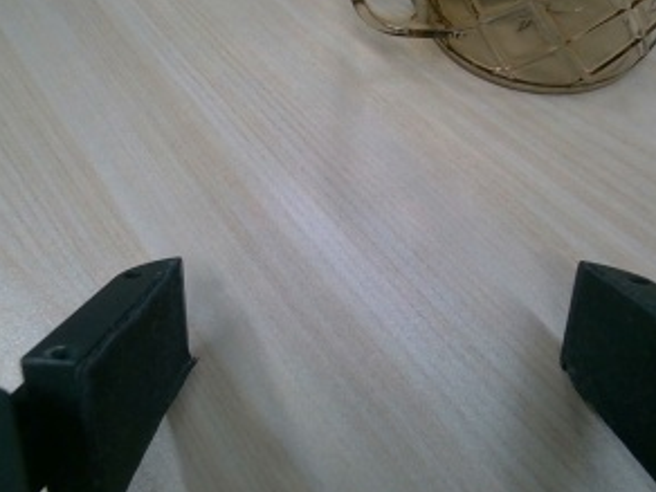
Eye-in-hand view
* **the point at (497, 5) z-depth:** 0.127 m
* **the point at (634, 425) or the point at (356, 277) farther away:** The point at (356, 277)
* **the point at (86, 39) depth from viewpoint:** 0.155 m
